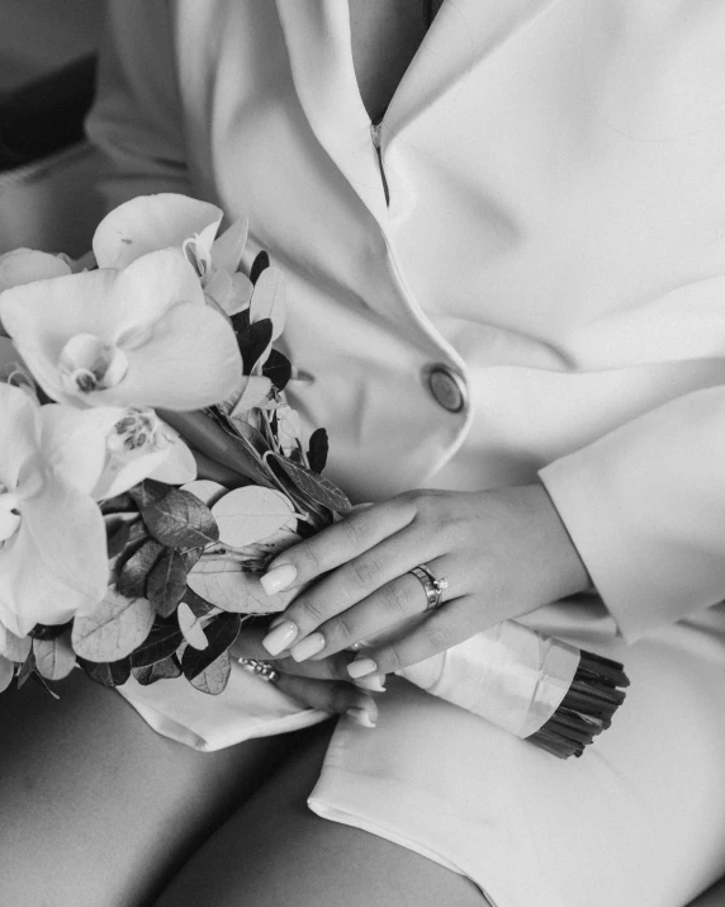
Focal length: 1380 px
**Question:** I'm curious how wide the bouquet stem wrap @ column 522, row 684 is. [m]
**Answer:** approximately 0.056 meters

**Question:** Distance between the bouquet stem wrap @ column 522, row 684 and the white orchid @ column 181, row 235 please
[m]
**Answer:** approximately 0.299 meters

